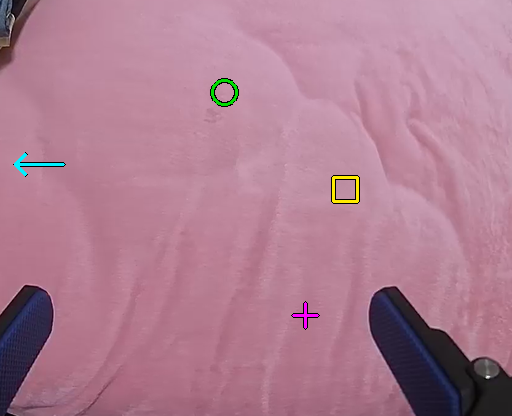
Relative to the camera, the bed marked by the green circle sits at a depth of 615 mm.
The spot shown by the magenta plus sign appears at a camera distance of 505 mm.
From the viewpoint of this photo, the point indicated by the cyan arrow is 526 mm away.
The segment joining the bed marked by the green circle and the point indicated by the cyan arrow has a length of 374 mm.
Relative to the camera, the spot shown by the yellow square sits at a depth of 580 mm.
